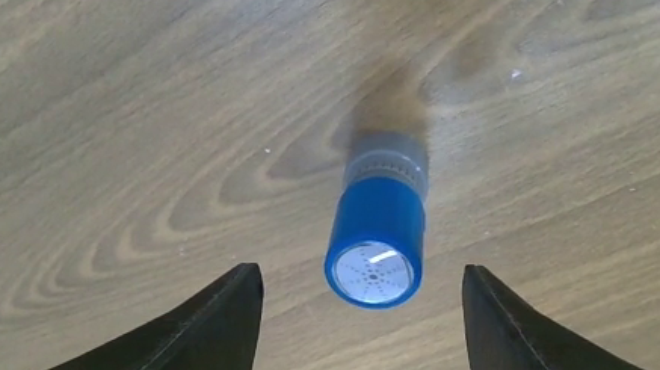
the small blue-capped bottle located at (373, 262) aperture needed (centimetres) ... 3
